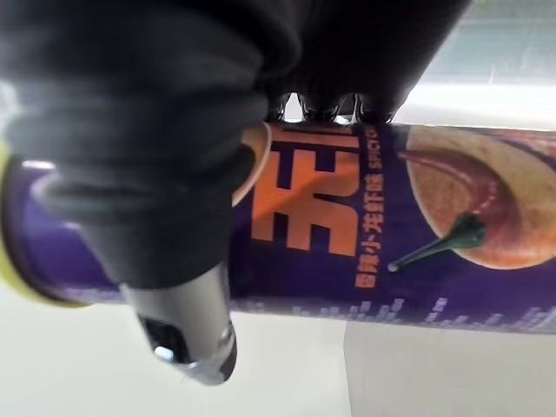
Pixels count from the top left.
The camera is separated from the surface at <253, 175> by 7.9cm.
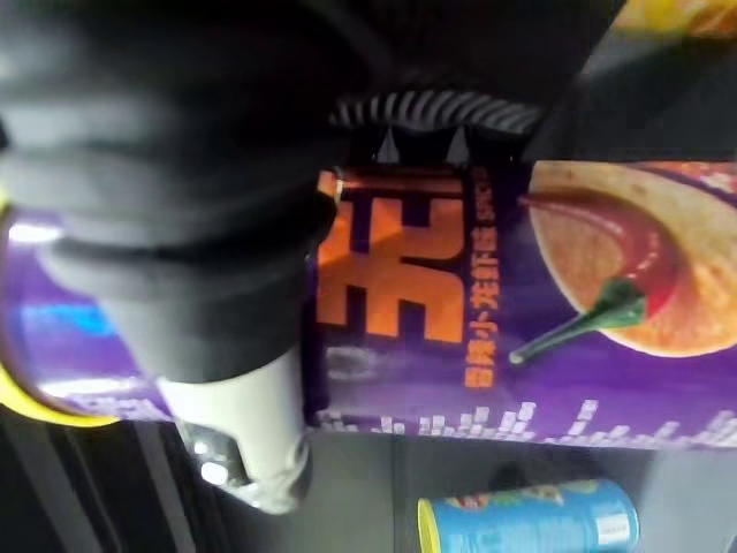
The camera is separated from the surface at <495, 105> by 7.4cm.
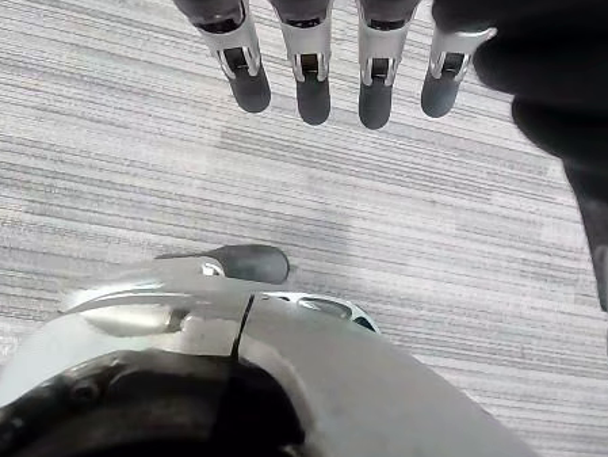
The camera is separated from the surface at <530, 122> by 7.2cm.
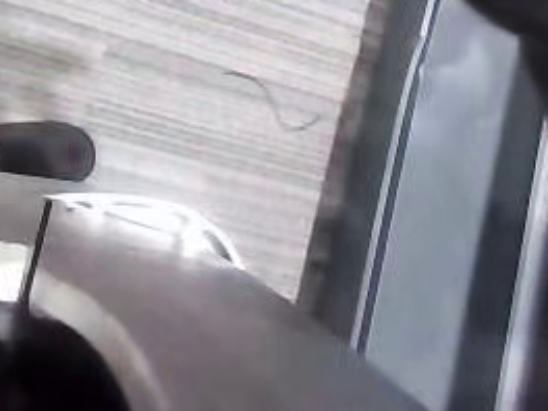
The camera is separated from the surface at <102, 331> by 11.2cm.
